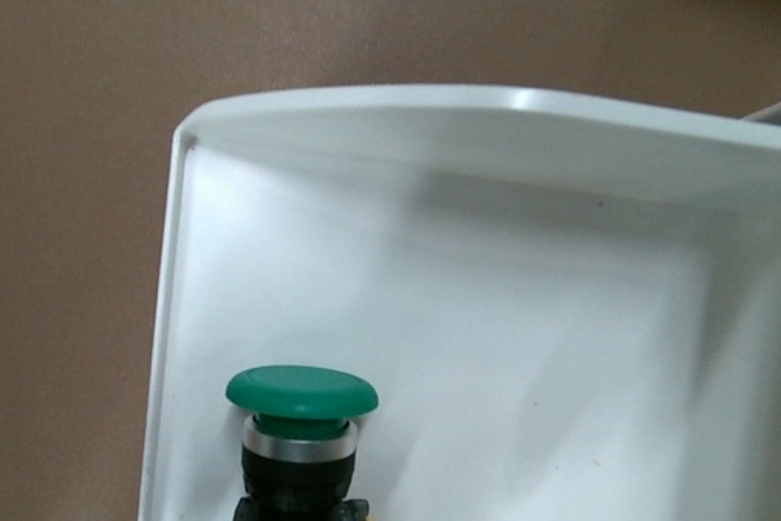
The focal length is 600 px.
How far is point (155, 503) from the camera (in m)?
0.17
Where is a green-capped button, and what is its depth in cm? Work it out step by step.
Position in the image: (306, 402)
Edges: (231, 401), (378, 401)
Size in pixels = 378 − 231 = 147 px
True size ≈ 3.9 cm
Distance = focal length × true size ÷ size in pixels = 600 × 3.9 ÷ 147 = 15.9 cm
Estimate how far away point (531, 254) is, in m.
0.17
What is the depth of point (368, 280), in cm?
17.2
